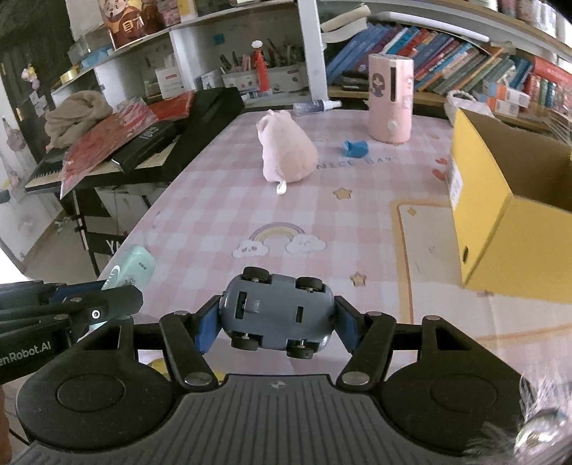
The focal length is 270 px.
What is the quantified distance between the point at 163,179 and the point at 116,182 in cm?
14.9

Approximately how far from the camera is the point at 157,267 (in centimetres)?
30.1

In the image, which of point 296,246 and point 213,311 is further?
point 296,246

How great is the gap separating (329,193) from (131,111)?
69.4 centimetres

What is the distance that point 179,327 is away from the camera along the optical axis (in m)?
0.083

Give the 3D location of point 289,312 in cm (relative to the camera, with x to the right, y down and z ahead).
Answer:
(0.6, 3.4, 12.0)

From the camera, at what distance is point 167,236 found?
0.339m

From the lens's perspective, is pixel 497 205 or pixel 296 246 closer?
pixel 497 205

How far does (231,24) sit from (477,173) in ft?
3.014

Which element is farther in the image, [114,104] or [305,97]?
[114,104]

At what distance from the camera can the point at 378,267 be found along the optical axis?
25.7 centimetres

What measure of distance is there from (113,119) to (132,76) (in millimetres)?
363

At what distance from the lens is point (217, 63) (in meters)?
0.811

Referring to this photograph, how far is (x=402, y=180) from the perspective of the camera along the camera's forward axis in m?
0.355

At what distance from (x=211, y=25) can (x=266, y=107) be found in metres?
0.452

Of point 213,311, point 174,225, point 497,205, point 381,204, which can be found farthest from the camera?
point 174,225

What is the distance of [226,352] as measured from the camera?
23.0 cm

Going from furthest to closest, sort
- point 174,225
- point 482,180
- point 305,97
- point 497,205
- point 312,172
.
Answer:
point 305,97, point 312,172, point 174,225, point 482,180, point 497,205

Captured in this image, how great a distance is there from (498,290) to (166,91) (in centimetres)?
98.4

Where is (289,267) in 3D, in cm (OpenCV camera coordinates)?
(1.3, 3.0, 27.5)

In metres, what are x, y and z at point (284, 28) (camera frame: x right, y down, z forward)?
(0.026, -0.679, 0.671)

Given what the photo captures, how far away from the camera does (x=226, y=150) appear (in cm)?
50.1

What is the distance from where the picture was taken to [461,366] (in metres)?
0.052
